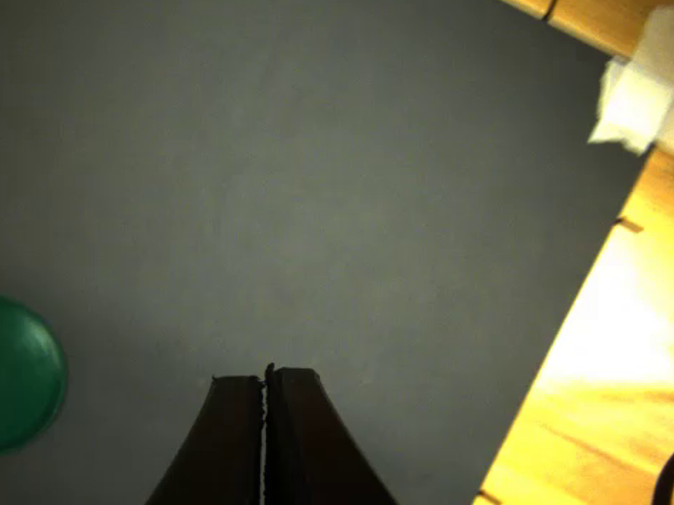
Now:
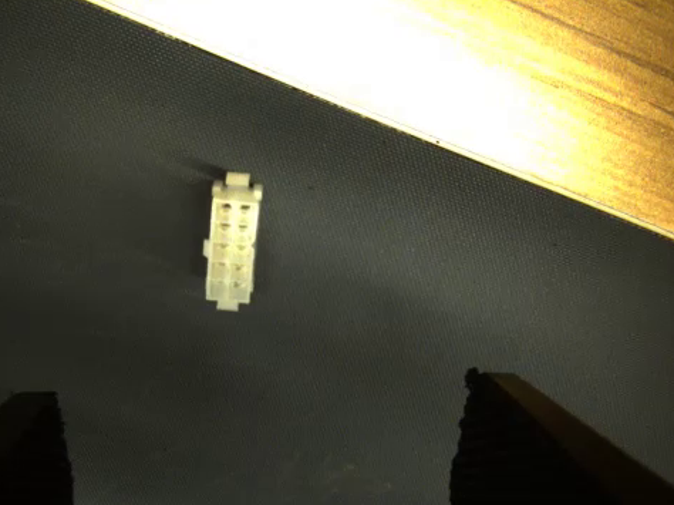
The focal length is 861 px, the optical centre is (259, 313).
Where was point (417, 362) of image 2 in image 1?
out of view
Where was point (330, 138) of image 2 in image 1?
out of view
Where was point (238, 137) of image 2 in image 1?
out of view
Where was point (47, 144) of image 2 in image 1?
out of view
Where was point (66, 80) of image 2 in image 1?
out of view
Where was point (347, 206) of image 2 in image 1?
out of view
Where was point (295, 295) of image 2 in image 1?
out of view
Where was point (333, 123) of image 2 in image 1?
out of view
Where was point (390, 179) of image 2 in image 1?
out of view
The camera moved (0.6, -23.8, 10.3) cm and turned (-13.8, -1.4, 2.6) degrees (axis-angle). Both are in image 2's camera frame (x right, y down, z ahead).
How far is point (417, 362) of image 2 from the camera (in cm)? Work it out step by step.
Same point in image 1: out of view, so can't triangulate
Estimated depth ≈ 19.3 cm
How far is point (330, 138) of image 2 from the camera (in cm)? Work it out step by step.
Same point in image 1: out of view, so can't triangulate
Estimated depth ≈ 18.3 cm
